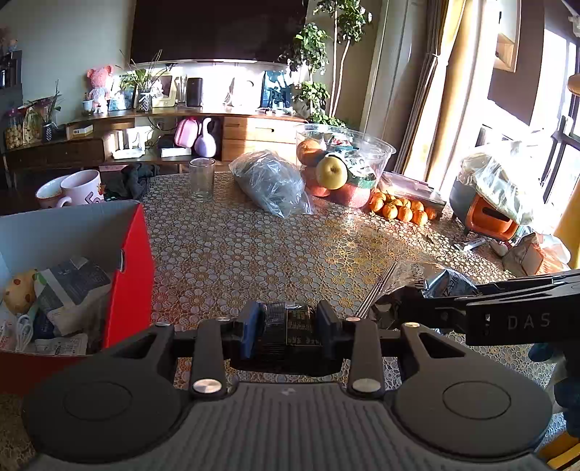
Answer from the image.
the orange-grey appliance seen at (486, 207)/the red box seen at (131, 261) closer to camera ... red box
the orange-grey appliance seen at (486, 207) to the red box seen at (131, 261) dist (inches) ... 28.1
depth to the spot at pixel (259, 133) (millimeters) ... 1591
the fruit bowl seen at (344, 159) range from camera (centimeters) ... 55.3
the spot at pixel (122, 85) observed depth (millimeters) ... 1457
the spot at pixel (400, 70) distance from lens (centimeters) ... 132.5
